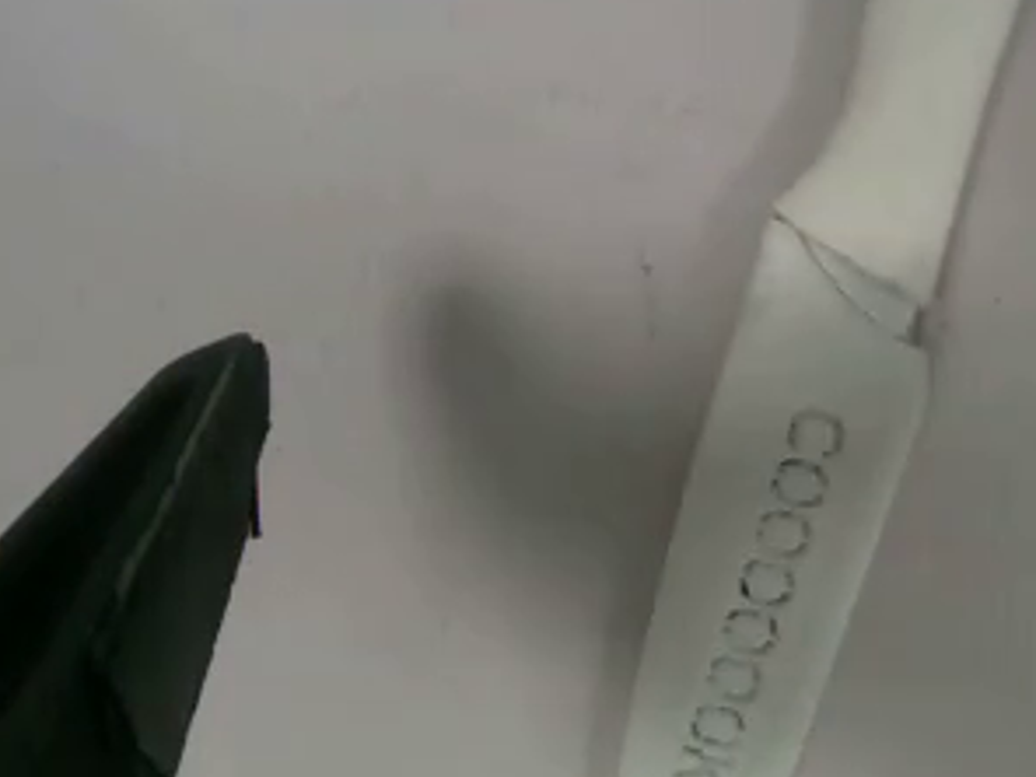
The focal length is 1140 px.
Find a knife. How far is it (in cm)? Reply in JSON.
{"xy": [824, 376], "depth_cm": 17.9}
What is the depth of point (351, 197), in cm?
18.6
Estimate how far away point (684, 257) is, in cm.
18.6
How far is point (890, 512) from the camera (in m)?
0.187
